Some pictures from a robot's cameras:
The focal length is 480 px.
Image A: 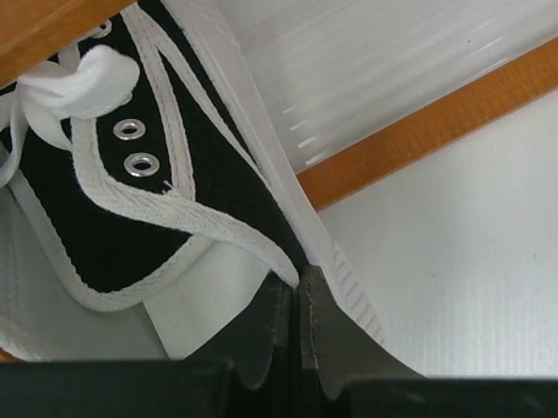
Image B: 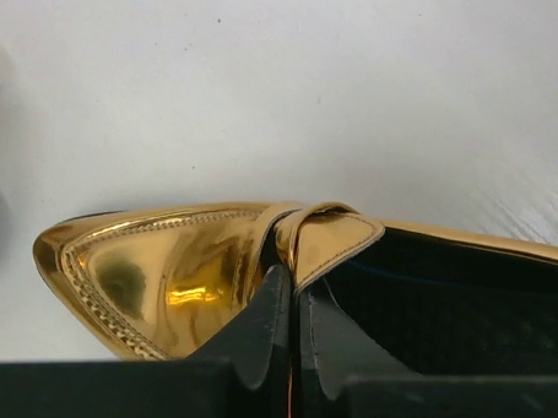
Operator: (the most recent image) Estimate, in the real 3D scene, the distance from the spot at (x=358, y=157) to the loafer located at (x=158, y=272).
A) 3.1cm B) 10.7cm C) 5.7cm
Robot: B
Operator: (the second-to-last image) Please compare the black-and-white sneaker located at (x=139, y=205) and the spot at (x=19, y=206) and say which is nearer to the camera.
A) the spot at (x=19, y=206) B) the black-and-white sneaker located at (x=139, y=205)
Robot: B
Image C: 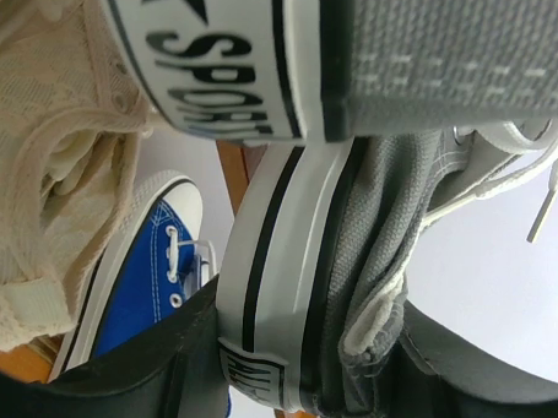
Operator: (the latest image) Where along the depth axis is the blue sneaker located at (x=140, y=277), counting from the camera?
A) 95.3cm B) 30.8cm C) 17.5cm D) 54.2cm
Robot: B
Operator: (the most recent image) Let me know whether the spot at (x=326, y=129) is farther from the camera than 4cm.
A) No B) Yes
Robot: B
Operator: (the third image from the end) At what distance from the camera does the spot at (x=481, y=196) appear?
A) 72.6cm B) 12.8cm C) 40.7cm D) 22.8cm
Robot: D
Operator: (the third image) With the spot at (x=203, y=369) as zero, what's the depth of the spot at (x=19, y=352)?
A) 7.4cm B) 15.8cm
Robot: B
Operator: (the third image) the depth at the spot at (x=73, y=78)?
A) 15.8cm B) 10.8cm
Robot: A
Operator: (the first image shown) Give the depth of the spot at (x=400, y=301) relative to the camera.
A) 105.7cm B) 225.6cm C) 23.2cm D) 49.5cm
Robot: C
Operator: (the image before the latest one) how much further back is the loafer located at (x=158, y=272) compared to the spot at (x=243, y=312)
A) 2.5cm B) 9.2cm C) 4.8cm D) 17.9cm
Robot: B
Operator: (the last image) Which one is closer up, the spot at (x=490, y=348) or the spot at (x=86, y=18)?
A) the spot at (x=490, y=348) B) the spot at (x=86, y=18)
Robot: B
